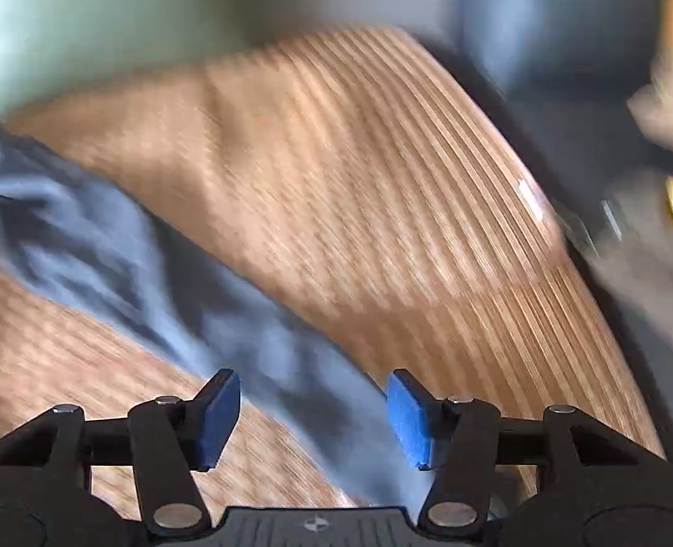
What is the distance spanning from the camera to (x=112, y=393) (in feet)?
0.982

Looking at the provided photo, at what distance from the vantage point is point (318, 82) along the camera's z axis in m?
0.512

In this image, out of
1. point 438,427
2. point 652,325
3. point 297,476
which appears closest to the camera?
point 438,427

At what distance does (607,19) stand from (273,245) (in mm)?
504

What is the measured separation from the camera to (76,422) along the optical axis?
0.077 meters

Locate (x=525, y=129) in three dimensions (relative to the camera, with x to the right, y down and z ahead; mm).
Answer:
(226, -170, 512)

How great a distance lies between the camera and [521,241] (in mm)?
398

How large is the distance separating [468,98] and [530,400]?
0.361m

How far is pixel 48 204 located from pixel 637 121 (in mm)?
717

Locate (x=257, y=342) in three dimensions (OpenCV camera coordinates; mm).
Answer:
(-52, 46, 310)

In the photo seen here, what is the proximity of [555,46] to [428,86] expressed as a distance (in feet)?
0.591

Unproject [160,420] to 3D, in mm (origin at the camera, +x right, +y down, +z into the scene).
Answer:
(-33, 28, 82)

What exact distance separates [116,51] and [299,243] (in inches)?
12.07

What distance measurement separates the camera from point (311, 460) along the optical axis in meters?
0.279

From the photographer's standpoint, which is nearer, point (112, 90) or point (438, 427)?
point (438, 427)

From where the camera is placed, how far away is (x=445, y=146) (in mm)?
464

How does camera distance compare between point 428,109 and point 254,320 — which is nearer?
point 254,320

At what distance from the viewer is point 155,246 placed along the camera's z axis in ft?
1.121

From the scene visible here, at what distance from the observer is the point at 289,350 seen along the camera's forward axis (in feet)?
1.001

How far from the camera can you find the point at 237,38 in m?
0.505

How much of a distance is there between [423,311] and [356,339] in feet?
0.188

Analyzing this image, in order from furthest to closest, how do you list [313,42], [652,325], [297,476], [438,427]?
1. [313,42]
2. [652,325]
3. [297,476]
4. [438,427]

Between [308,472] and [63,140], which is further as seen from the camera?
[63,140]
